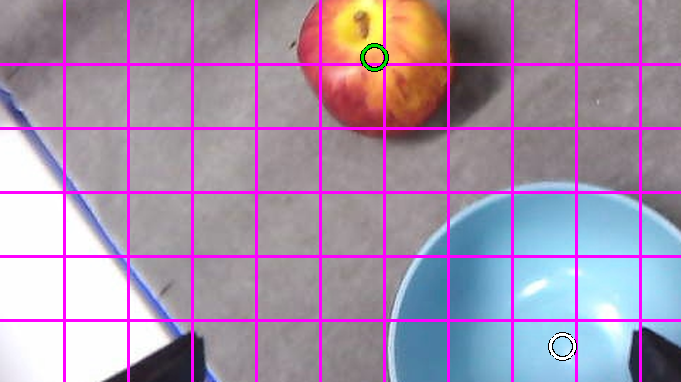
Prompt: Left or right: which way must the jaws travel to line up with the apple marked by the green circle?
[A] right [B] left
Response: [B]

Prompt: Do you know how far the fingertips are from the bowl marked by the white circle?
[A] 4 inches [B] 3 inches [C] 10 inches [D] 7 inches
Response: [D]

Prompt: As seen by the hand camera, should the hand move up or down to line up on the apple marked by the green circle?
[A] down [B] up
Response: [B]

